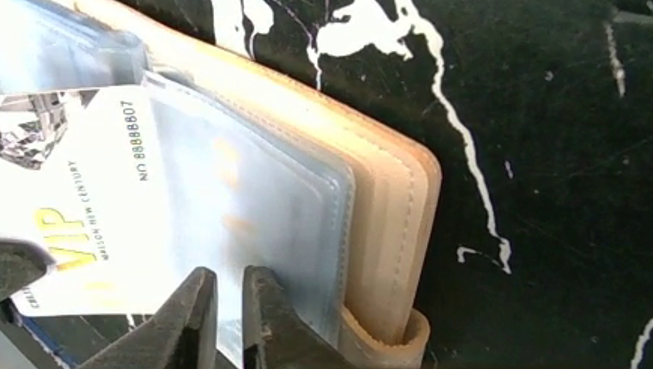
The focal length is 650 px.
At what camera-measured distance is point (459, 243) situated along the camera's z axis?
11.8cm

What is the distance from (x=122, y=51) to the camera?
0.14 metres

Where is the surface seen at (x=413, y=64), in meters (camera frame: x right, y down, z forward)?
(0.013, -0.019, 0.106)

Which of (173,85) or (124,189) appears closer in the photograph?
(173,85)

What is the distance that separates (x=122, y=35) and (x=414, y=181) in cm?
7.7

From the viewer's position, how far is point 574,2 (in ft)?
0.28

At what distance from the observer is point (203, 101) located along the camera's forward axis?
0.13 m

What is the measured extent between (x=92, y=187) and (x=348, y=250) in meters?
0.07

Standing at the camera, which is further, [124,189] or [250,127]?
[124,189]

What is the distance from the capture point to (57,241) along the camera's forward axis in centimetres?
16.7

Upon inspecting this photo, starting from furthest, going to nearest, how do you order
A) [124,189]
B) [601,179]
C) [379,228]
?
[124,189] → [379,228] → [601,179]

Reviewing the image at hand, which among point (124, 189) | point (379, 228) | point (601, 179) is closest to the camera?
point (601, 179)

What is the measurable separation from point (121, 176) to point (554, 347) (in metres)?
0.10

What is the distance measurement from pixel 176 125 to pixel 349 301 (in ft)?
0.17

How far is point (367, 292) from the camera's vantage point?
12.8 centimetres

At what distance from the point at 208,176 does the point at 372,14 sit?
0.181 ft

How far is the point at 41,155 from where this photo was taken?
146 mm

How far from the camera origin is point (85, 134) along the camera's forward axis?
0.14 meters

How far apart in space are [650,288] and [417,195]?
0.04 m

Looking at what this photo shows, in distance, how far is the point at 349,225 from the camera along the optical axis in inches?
4.72

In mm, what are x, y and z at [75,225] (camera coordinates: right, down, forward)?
(-65, 10, 163)

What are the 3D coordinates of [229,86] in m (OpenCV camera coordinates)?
(-0.020, -0.020, 0.130)

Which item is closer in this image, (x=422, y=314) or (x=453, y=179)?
(x=453, y=179)
